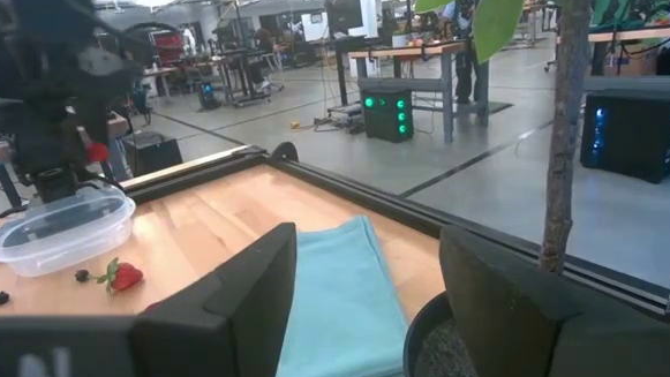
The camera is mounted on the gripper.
The camera depth at point (399, 157) is 3.24 metres.
From the lens, point (503, 1) is about 0.15 metres away.
For point (183, 43) versus point (295, 368), the deeper object is point (183, 43).
Between point (609, 113) and point (399, 157), the distance is 1.51 metres.
The range from the camera to point (208, 40) is 4.24 metres.
Comparing how far point (609, 113) and point (511, 35) are from the camera, the farther is point (609, 113).
